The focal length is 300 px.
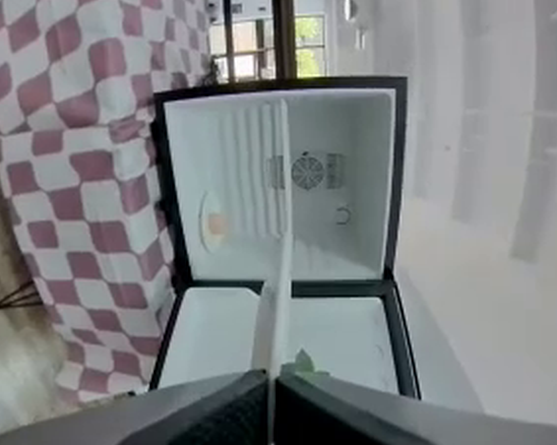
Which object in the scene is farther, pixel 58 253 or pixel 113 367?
pixel 113 367

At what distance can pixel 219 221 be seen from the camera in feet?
2.323

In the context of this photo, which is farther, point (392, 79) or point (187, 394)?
point (392, 79)

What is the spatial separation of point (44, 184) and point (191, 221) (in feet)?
0.993

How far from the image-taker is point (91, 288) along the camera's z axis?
0.543 m

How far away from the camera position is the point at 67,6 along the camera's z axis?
36.8 centimetres

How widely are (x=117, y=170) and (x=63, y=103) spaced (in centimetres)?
15.3

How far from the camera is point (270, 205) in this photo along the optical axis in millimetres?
780

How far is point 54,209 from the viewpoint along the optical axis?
49.1cm

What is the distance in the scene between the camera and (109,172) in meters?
0.456

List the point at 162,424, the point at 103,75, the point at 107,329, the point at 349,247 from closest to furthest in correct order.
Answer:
the point at 162,424
the point at 103,75
the point at 107,329
the point at 349,247

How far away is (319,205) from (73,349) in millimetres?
753

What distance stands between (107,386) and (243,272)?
1.462 ft

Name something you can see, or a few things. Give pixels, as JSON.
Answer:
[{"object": "plate", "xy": [274, 290]}]

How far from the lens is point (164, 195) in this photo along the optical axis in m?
0.597

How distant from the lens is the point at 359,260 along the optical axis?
654 millimetres

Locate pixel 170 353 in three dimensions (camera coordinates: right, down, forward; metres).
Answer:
(-0.175, 0.212, 0.439)

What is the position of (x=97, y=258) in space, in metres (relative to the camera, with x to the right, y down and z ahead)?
(-0.349, 0.069, 0.517)
